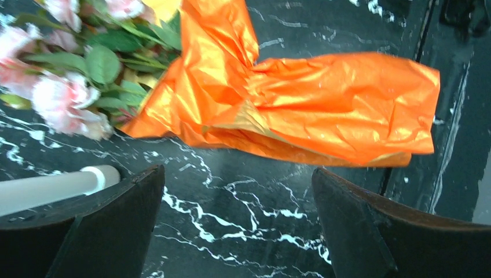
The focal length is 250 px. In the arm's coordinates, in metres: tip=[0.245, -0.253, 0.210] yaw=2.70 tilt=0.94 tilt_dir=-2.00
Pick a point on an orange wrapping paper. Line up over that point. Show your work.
Orange wrapping paper: pixel (333, 110)
Spot straight below the gripper: (239, 162)
Offset right in the image ≈ 0.099 m
Offset up in the image ≈ 0.057 m
Image right, in the arm's axes = (cos(yaw), sin(yaw)) = (cos(2.70), sin(2.70)) = (-0.904, 0.427)
Image up, in the arm's axes = (-sin(yaw), cos(yaw)) = (-0.427, -0.904)
Move = offset right * image right + offset up * image up = 0.099 * (-0.904, 0.427) + 0.057 * (-0.427, -0.904) = (-0.114, -0.009) m
New position = tip + move = (0.245, -0.253) + (-0.114, -0.009) = (0.131, -0.262) m
Length of the move = sqrt((-0.114)^2 + (-0.009)^2) = 0.114 m
Lined up before moving (within 0.02 m)? 0.114 >= 0.02, so no
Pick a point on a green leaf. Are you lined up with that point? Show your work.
Green leaf: pixel (103, 63)
Spot straight below the gripper: (239, 162)
Offset right in the image ≈ -0.142 m
Offset up in the image ≈ 0.103 m
Image right, in the arm's axes = (cos(yaw), sin(yaw)) = (cos(2.70), sin(2.70)) = (-0.904, 0.427)
Image up, in the arm's axes = (-sin(yaw), cos(yaw)) = (-0.427, -0.904)
Move = offset right * image right + offset up * image up = -0.142 * (-0.904, 0.427) + 0.103 * (-0.427, -0.904) = (0.084, -0.154) m
New position = tip + move = (0.245, -0.253) + (0.084, -0.154) = (0.329, -0.407) m
Length of the move = sqrt(0.084^2 + (-0.154)^2) = 0.175 m
Lined up (within 0.02 m)? 0.175 >= 0.02, so no
